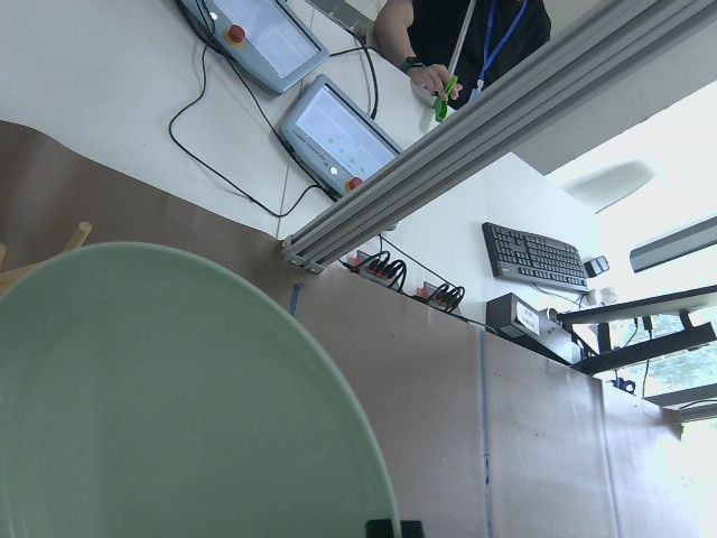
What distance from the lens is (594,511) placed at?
1.01 m

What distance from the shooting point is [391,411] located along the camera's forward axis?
0.76 metres

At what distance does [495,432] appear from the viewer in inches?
35.44

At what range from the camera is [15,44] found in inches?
27.76

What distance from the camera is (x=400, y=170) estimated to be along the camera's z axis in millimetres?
557

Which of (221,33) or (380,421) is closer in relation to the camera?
(380,421)

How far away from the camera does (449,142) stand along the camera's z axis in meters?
0.51

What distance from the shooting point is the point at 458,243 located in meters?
1.20

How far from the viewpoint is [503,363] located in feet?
3.21

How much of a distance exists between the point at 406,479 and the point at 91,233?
1.712 feet

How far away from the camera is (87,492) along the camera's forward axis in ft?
0.64

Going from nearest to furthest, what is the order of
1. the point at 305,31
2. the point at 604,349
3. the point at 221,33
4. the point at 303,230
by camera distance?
1. the point at 303,230
2. the point at 221,33
3. the point at 305,31
4. the point at 604,349

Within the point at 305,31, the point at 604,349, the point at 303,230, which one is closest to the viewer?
the point at 303,230

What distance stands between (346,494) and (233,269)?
1.704 feet

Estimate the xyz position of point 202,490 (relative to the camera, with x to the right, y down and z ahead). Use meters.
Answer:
(-0.057, 0.079, 0.189)

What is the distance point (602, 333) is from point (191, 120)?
1.17 metres

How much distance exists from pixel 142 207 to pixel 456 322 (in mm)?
554

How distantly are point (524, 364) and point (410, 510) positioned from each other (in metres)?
0.41

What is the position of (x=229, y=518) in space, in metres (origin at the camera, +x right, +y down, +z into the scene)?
(-0.047, 0.089, 0.187)

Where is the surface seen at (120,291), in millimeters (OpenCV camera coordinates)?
(-92, 8, 202)

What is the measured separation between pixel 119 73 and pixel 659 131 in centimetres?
215.7

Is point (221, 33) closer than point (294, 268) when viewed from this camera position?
No
